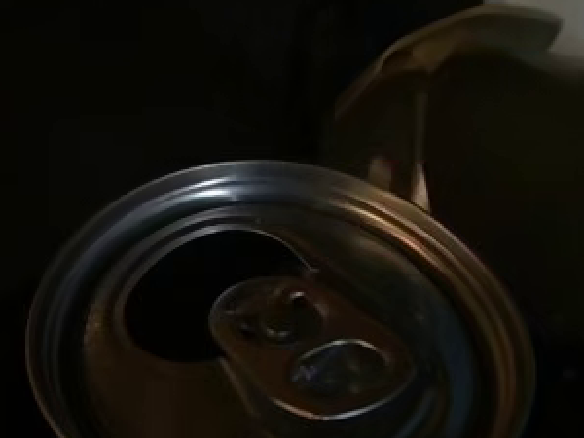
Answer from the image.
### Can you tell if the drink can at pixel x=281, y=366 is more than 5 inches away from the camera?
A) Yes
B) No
B

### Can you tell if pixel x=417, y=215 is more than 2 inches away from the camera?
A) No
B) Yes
B

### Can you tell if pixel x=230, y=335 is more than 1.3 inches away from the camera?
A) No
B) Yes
B

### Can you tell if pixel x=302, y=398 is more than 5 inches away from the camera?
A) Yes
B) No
B

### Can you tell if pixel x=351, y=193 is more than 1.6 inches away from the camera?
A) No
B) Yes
B

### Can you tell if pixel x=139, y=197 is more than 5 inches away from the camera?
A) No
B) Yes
A

